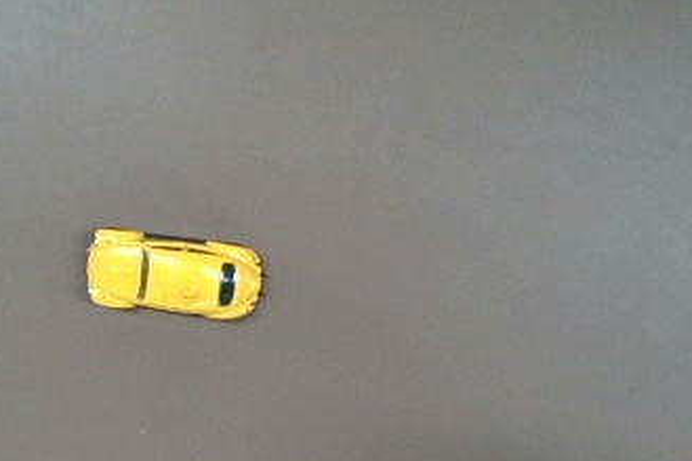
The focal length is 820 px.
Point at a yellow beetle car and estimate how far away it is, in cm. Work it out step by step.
Location: (133, 266)
Edges: (86, 265), (262, 283)
Apparent span = √((262 − 86)² + (283 − 265)²) = 177 px
Actual span ≈ 10.7 cm
Depth = focal length × actual span ÷ apparent span = 820 × 10.7 ÷ 177 = 49.6 cm
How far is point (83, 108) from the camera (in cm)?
49.5
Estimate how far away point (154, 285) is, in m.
0.48
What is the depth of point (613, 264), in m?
0.50
